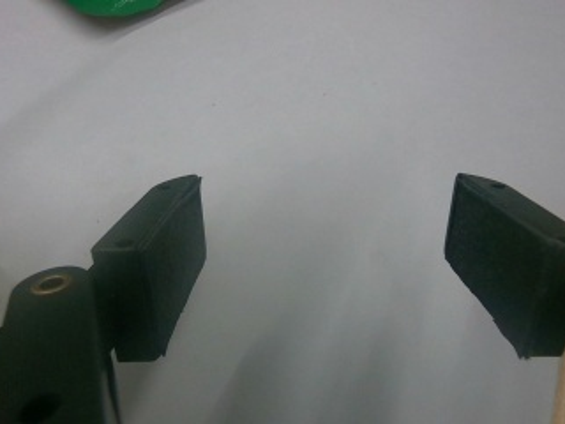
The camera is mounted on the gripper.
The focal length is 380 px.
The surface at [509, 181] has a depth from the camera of 16 centimeters.
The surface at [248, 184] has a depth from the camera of 16 centimeters.
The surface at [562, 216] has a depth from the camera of 15 centimeters.
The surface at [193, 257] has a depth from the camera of 10 centimeters.
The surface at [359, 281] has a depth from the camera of 14 centimeters.
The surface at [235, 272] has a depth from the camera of 14 centimeters.
